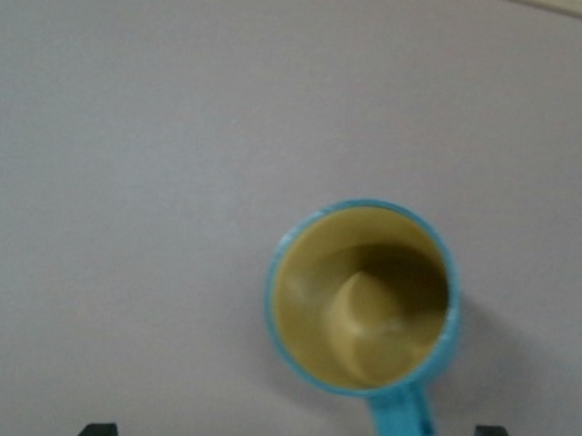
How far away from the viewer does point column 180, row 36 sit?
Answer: 0.453 m.
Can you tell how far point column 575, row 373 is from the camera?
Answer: 0.297 m.
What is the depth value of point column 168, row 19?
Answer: 0.463 m.
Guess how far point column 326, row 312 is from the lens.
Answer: 0.334 m.
